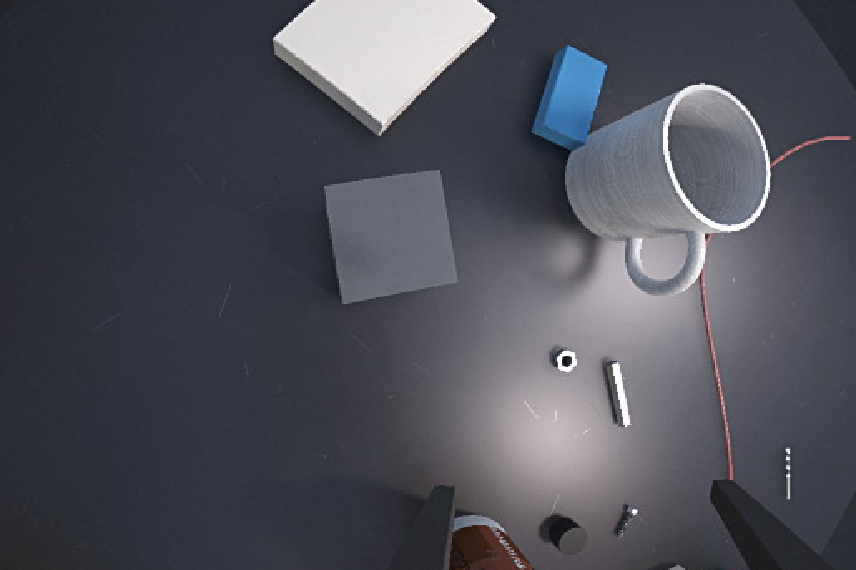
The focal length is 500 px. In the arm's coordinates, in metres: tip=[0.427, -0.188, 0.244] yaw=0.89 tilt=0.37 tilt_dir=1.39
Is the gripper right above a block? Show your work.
Block: pixel (569, 98)
Where the gripper would land: (451, 384)
Gap right in the picture ≈ 0.070 m
Gap up in the picture ≈ 0.184 m
Picture right, in the arm's axes = (cos(yaw), sin(yaw)) = (cos(0.89), sin(0.89)) = (0.629, 0.777)
Picture up, in the arm's axes = (-sin(yaw), cos(yaw)) = (-0.777, 0.629)
Move = gap right × picture right + gap up × picture up = 0.070 × (0.629, 0.777) + 0.184 × (-0.777, 0.629) = (-0.099, 0.170) m
New position = tip + move = (0.427, -0.188) + (-0.099, 0.170) = (0.328, -0.018) m
Distance to move = √((-0.099)² + 0.170²) = 0.197 m
Lined up (within 0.02 m)? 0.197 ≥ 0.02, so no
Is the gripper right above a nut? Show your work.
Nut: pixel (559, 359)
Where the gripper would land: (451, 384)
Gap right in the picture ≈ 0.071 m
Gap up in the picture ≈ 0.015 m
Picture right, in the arm's axes = (cos(yaw), sin(yaw)) = (cos(0.89), sin(0.89)) = (0.629, 0.777)
Picture up, in the arm's axes = (-sin(yaw), cos(yaw)) = (-0.777, 0.629)
Move = gap right × picture right + gap up × picture up = 0.071 × (0.629, 0.777) + 0.015 × (-0.777, 0.629) = (0.033, 0.065) m
New position = tip + move = (0.427, -0.188) + (0.033, 0.065) = (0.460, -0.123) m
Distance to move = √(0.033² + 0.065²) = 0.073 m
Lined up (within 0.02 m)? 0.073 ≥ 0.02, so no
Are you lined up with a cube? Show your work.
Cube: pixel (389, 235)
Where the gripper would land: (451, 384)
Gap right in the picture ≈ -0.044 m
Gap up in the picture ≈ 0.085 m
Picture right, in the arm's axes = (cos(yaw), sin(yaw)) = (cos(0.89), sin(0.89)) = (0.629, 0.777)
Picture up, in the arm's axes = (-sin(yaw), cos(yaw)) = (-0.777, 0.629)
Move = gap right × picture right + gap up × picture up = -0.044 × (0.629, 0.777) + 0.085 × (-0.777, 0.629) = (-0.094, 0.019) m
New position = tip + move = (0.427, -0.188) + (-0.094, 0.019) = (0.333, -0.169) m
Distance to move = √((-0.094)² + 0.019²) = 0.096 m
Lined up (within 0.02 m)? 0.096 ≥ 0.02, so no
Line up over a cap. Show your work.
Cap: pixel (567, 535)
Where the gripper would land: (451, 384)
Gap right in the picture ≈ 0.079 m
Gap up in the picture ≈ -0.110 m
Picture right, in the arm's axes = (cos(yaw), sin(yaw)) = (cos(0.89), sin(0.89)) = (0.629, 0.777)
Picture up, in the arm's axes = (-sin(yaw), cos(yaw)) = (-0.777, 0.629)
Move = gap right × picture right + gap up × picture up = 0.079 × (0.629, 0.777) + (-0.110) × (-0.777, 0.629) = (0.135, -0.008) m
New position = tip + move = (0.427, -0.188) + (0.135, -0.008) = (0.562, -0.196) m
Distance to move = √(0.135² + (-0.008)²) = 0.135 m
Lined up before the move (within 0.02 m)? 0.135 ≥ 0.02, so no
